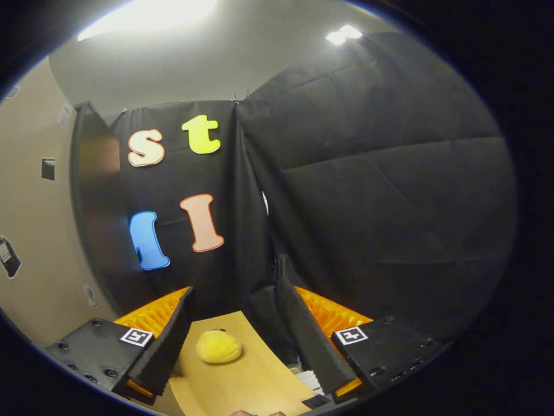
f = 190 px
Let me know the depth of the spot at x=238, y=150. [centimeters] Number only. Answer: 101.6
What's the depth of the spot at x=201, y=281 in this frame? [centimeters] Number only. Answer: 81.5
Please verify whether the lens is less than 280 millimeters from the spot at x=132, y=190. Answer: No.
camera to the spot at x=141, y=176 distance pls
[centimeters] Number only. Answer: 69.1
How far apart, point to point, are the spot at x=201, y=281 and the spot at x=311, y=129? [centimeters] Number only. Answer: 94.5
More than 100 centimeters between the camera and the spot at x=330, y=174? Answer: No.
